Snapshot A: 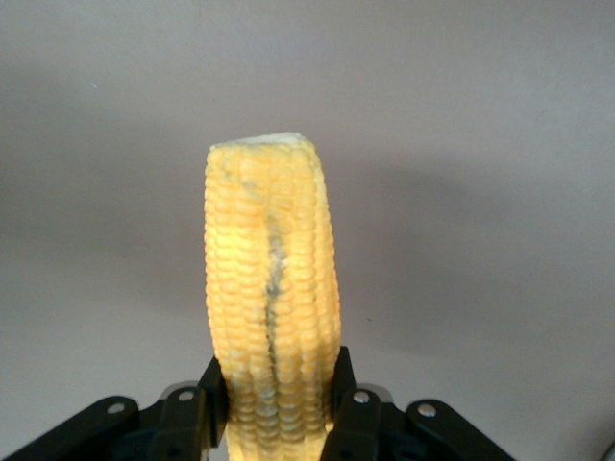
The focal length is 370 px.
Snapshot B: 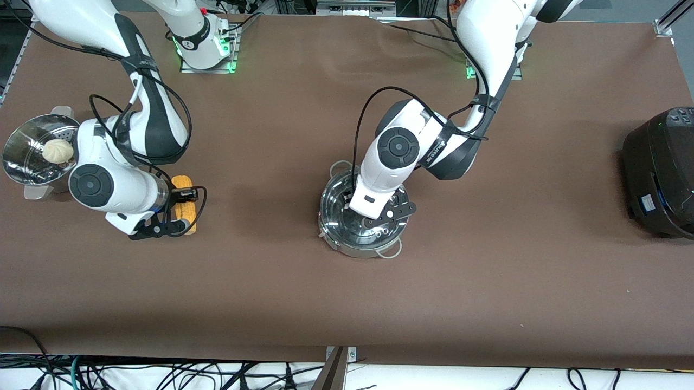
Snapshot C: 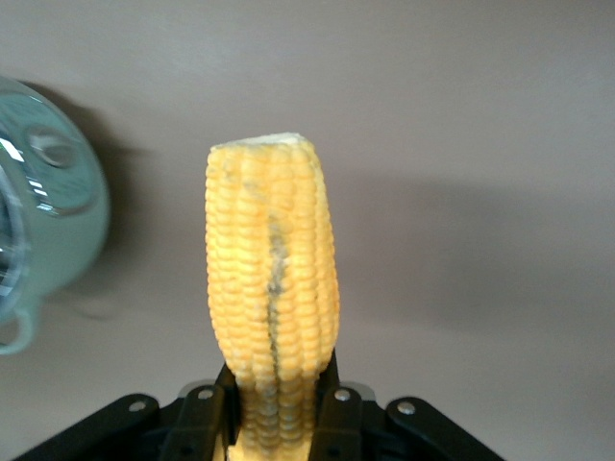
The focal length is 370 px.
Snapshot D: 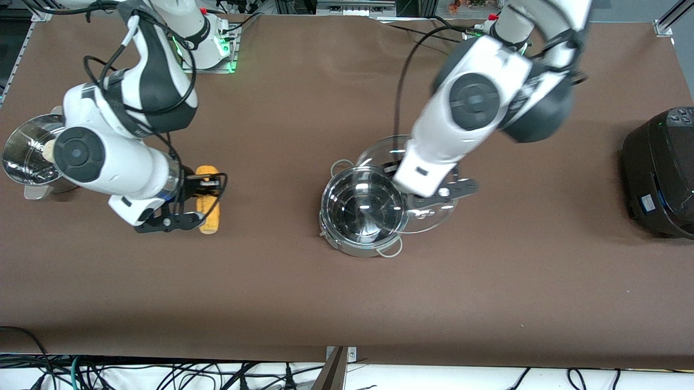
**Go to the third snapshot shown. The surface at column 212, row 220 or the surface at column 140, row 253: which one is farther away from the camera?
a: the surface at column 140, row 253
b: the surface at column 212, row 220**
a

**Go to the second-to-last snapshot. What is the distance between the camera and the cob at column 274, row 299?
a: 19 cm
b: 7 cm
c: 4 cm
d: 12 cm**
d

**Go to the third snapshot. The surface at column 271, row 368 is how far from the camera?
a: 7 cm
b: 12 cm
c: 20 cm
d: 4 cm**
b

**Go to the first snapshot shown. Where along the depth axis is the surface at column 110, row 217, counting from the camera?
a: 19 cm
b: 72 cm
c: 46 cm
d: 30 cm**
d

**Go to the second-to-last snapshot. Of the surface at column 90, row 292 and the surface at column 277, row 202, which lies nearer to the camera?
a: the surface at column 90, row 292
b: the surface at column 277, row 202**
b

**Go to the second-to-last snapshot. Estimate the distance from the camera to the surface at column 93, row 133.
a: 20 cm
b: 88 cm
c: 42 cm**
c

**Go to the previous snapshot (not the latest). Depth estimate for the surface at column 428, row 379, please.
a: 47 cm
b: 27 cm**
a

